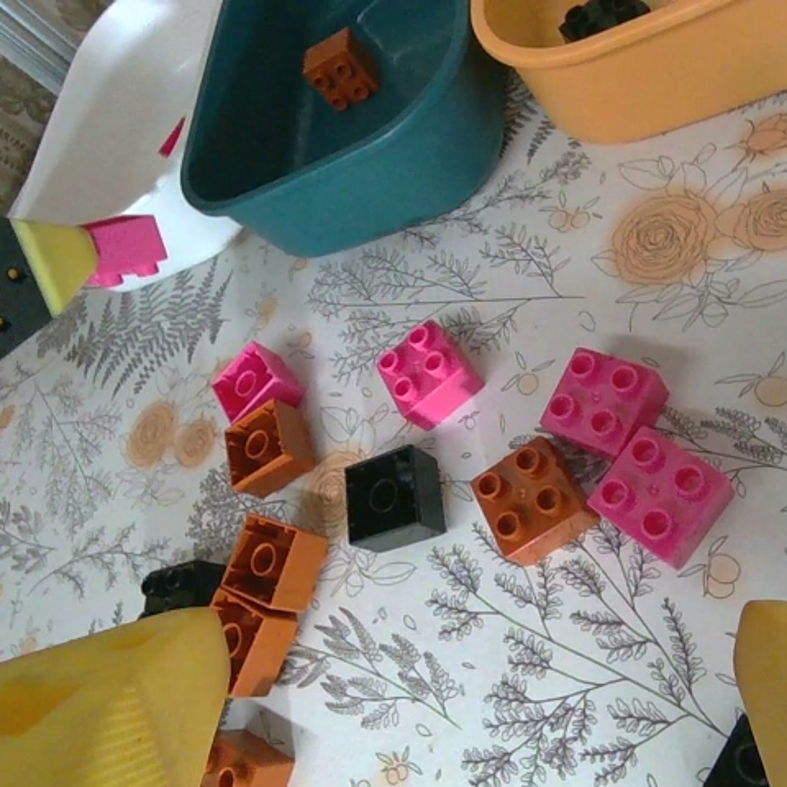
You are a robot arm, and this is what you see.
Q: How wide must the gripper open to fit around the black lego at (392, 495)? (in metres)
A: 0.038 metres wide.
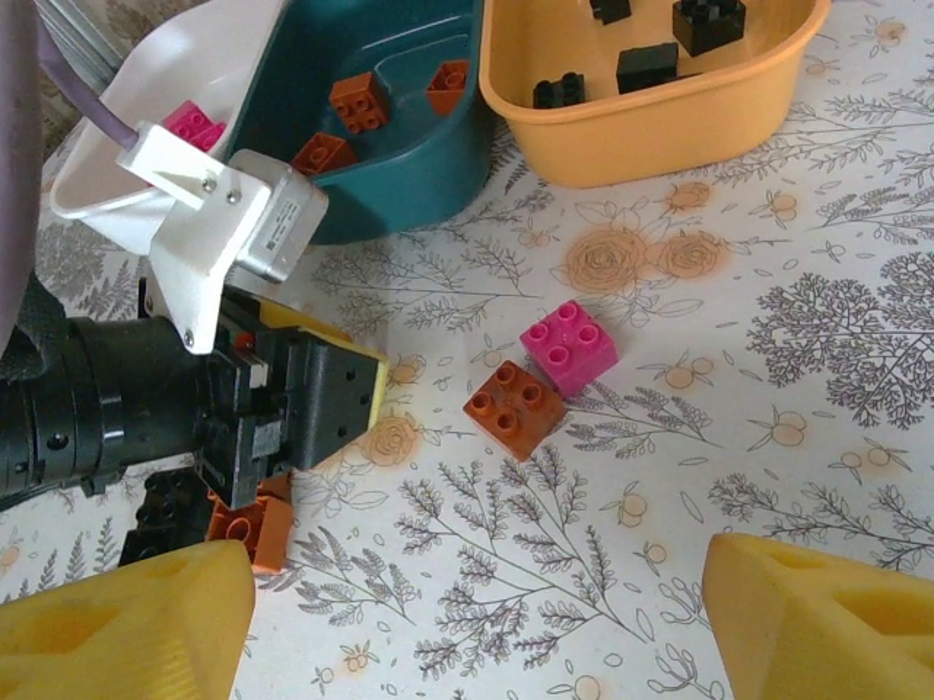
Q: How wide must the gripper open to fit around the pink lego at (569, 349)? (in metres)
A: 0.032 metres wide.
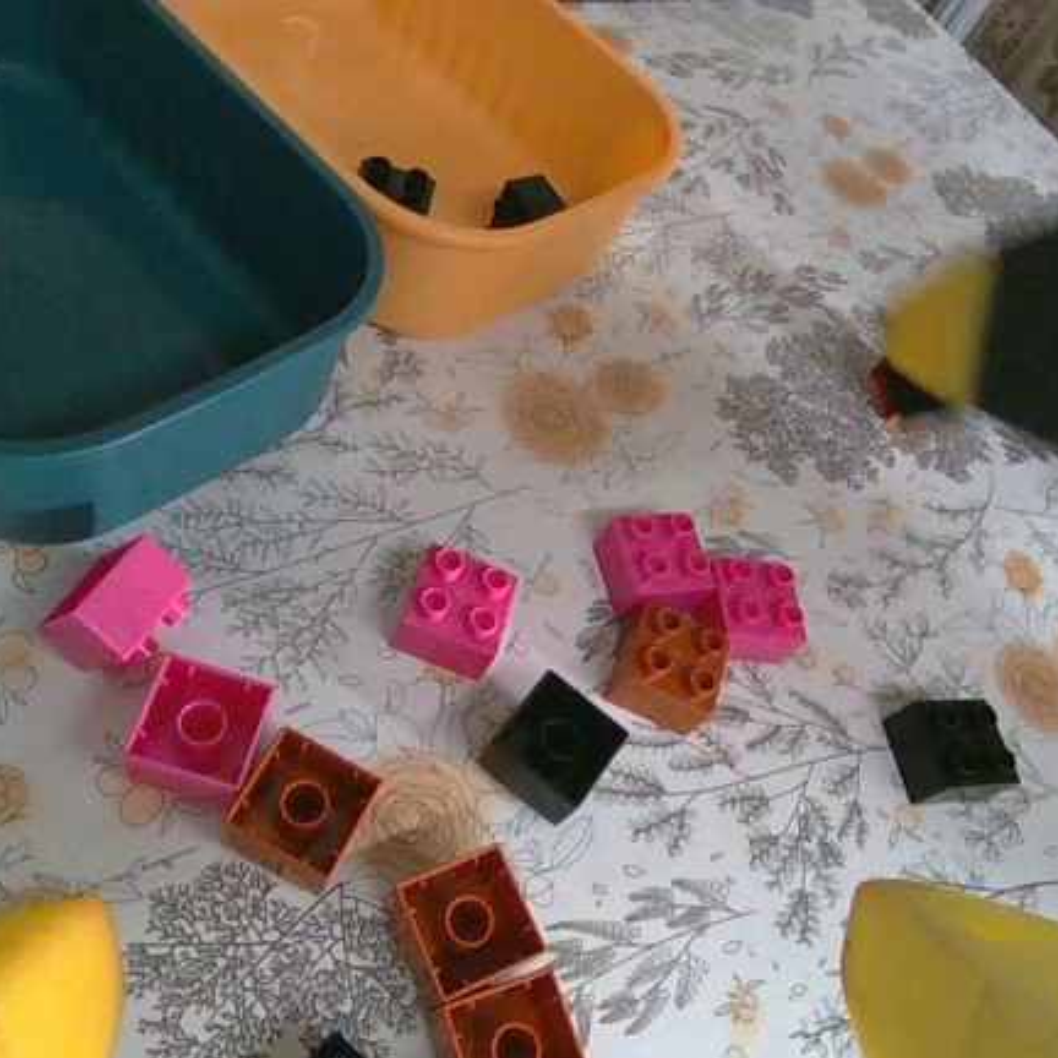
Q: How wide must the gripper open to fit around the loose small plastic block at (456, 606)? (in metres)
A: 0.033 metres wide.
